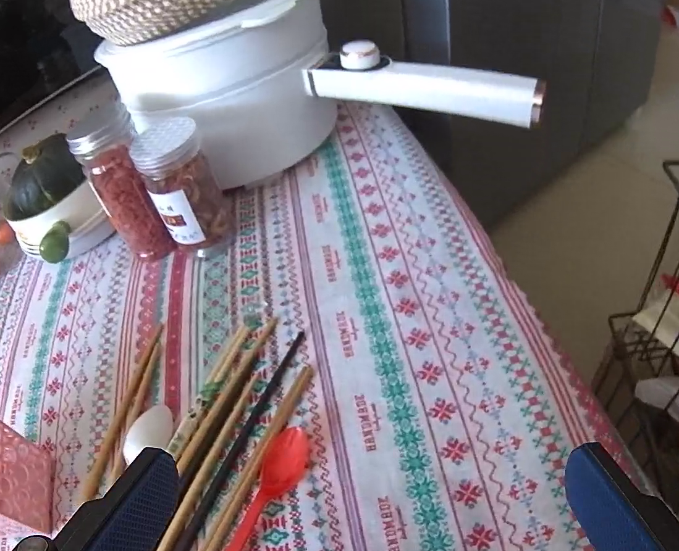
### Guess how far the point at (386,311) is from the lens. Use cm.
It's roughly 33.4 centimeters from the lens.

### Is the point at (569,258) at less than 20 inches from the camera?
No

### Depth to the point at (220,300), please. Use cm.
Depth: 37.0 centimeters.

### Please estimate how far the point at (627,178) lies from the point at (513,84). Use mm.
They're about 730 millimeters apart.

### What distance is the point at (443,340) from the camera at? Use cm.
I'd say 30.8 centimeters.

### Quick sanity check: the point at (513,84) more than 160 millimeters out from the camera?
Yes

